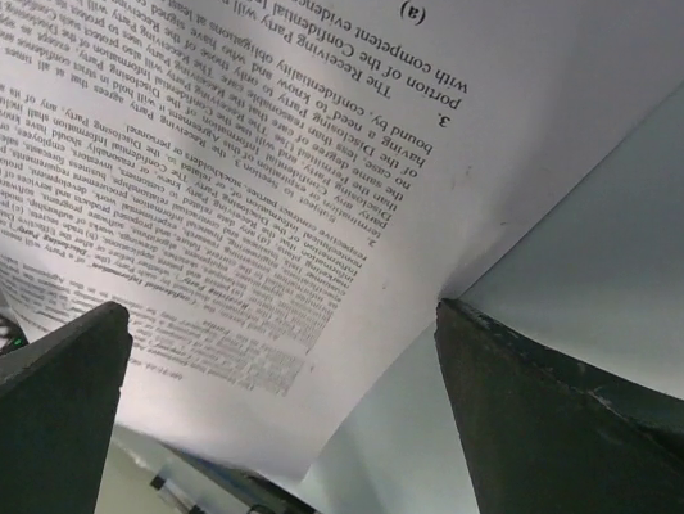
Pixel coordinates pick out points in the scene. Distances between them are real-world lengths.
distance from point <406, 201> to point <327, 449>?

20.9 centimetres

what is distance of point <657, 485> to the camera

6.6 centimetres

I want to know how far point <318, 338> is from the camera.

20.2 centimetres

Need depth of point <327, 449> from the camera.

30.2 centimetres

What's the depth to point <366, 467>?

28.6 centimetres

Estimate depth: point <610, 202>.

10.2 centimetres

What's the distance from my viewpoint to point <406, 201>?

13.0 centimetres

